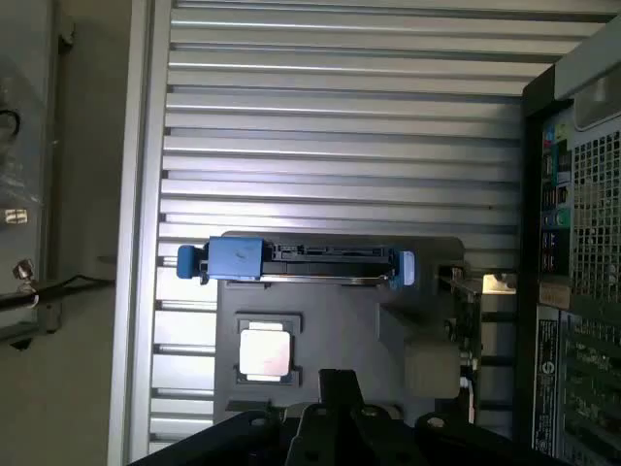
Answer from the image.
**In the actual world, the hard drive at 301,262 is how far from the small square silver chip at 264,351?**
The real-world distance between the hard drive at 301,262 and the small square silver chip at 264,351 is approximately 6.2 inches.

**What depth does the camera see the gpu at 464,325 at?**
The scene depth at the gpu at 464,325 is 10.9 inches.

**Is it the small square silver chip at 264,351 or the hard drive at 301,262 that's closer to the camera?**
Comparing the small square silver chip at 264,351 with the hard drive at 301,262, the nearer to the camera is the hard drive.

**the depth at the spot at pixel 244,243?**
In camera coordinates, the spot at pixel 244,243 has a depth of 7.2 inches.

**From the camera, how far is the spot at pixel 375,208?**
In this image, the depth of the spot at pixel 375,208 is roughly 13.6 inches.

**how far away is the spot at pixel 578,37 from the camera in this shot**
The scene depth at the spot at pixel 578,37 is 13.5 inches.

